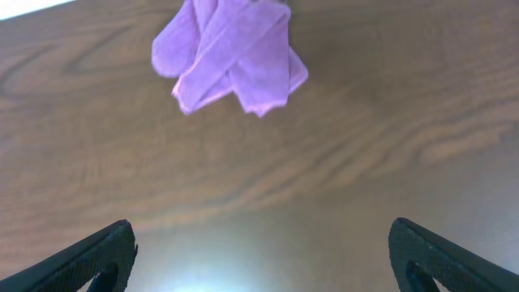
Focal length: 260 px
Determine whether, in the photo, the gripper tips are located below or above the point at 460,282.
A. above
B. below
A. above
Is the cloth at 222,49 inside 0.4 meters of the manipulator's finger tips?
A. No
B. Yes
B. Yes
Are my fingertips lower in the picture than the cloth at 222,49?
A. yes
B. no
A. yes
